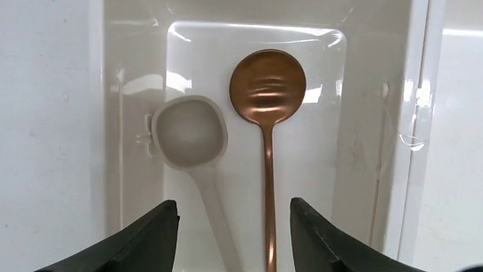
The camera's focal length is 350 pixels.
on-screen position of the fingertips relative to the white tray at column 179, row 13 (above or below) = below
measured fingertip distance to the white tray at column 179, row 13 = 0.139 meters
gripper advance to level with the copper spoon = 0.095 meters
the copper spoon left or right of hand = right
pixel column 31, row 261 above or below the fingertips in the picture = below
